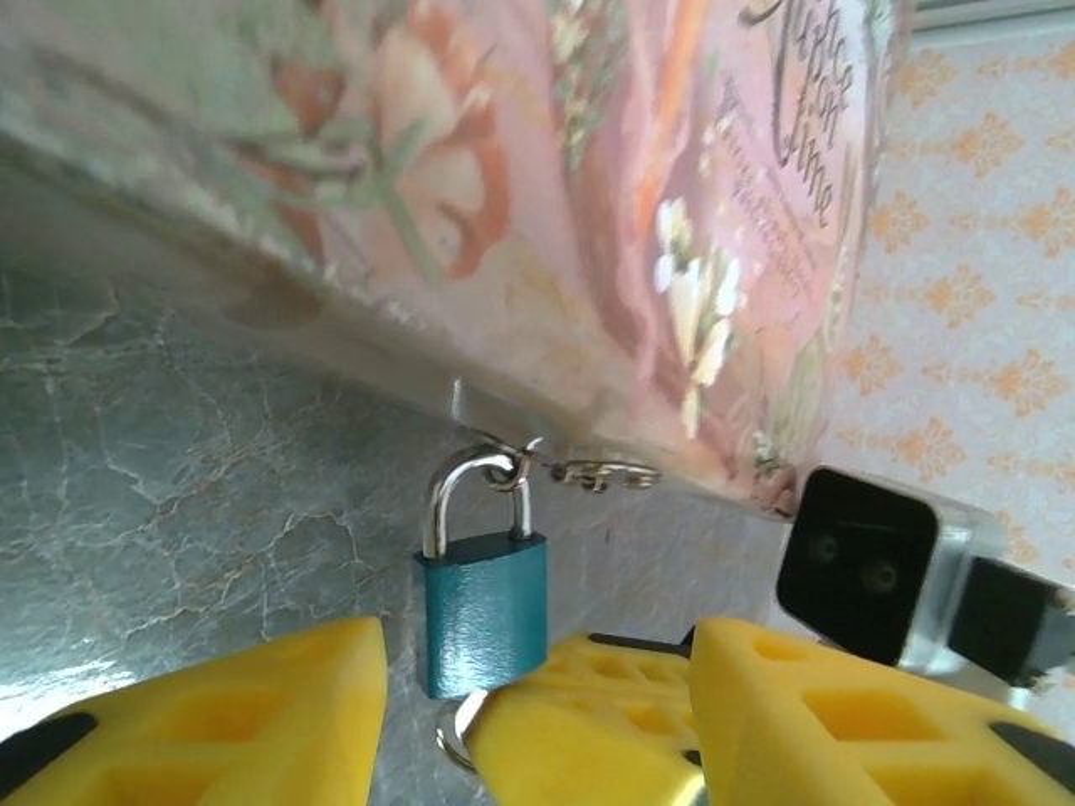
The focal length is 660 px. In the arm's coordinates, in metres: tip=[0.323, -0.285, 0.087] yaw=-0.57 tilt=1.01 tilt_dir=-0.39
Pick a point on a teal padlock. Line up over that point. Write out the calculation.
Teal padlock: at (484, 607)
Spot straight below the gripper: (224, 520)
Offset right in the image ≈ 0.011 m
Offset up in the image ≈ -0.006 m
Image right, in the arm's axes = (cos(yaw), sin(yaw)) = (cos(-0.57), sin(-0.57)) = (0.842, -0.540)
Image up, in the arm's axes = (-sin(yaw), cos(yaw)) = (0.540, 0.842)
Move = offset right × image right + offset up × image up = 0.011 × (0.842, -0.540) + (-0.006) × (0.540, 0.842) = (0.006, -0.011) m
Target = tip + move = (0.323, -0.285) + (0.006, -0.011) = (0.329, -0.296) m
Length of the move = √(0.006² + (-0.011)²) = 0.013 m
Lined up before the move (within 0.02 m)? 0.013 < 0.02, so yes
